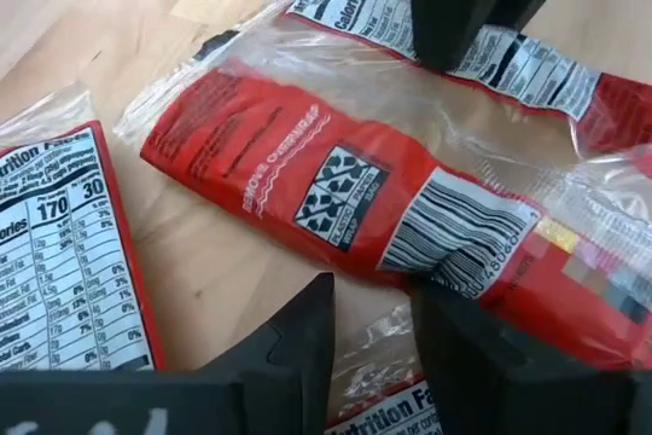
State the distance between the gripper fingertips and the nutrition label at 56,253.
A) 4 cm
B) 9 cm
B) 9 cm
